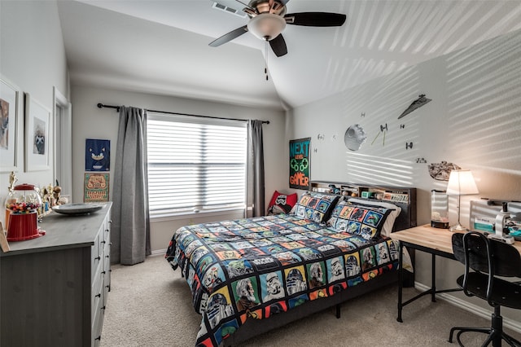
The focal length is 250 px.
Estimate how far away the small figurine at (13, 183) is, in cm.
150.4
